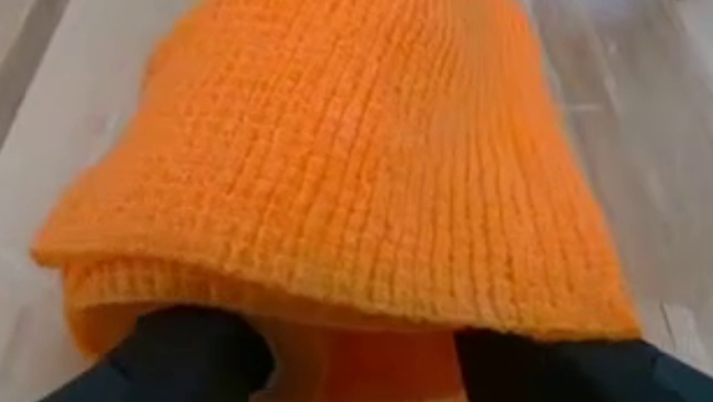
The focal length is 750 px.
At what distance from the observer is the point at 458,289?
0.08m

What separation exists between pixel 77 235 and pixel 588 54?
0.553 feet

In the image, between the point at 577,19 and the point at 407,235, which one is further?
the point at 577,19

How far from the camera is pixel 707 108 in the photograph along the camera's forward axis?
21.5 cm

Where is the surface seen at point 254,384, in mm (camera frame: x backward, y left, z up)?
(-99, 14, -24)

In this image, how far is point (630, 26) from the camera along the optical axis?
0.768 ft

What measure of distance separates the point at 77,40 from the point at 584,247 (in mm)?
117

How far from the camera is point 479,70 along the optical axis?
0.11m

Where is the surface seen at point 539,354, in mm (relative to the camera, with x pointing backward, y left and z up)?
(-80, -19, -16)

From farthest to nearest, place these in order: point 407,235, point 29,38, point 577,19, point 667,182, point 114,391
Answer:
point 577,19, point 667,182, point 29,38, point 407,235, point 114,391

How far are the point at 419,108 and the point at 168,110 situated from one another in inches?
1.31

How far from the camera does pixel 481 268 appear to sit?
0.09 m

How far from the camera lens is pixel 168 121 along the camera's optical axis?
95 millimetres

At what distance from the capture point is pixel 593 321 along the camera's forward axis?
0.08 meters

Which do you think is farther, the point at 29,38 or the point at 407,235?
the point at 29,38

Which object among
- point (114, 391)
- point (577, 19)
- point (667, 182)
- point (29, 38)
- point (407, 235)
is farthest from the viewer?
point (577, 19)

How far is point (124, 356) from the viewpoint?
7.2 cm

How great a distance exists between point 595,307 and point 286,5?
2.32 inches

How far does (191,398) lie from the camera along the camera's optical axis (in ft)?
0.22

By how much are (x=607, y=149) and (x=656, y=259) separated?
0.03 meters

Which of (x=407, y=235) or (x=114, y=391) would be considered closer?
(x=114, y=391)

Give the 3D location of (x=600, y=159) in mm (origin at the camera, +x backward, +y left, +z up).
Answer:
(-184, -58, 10)
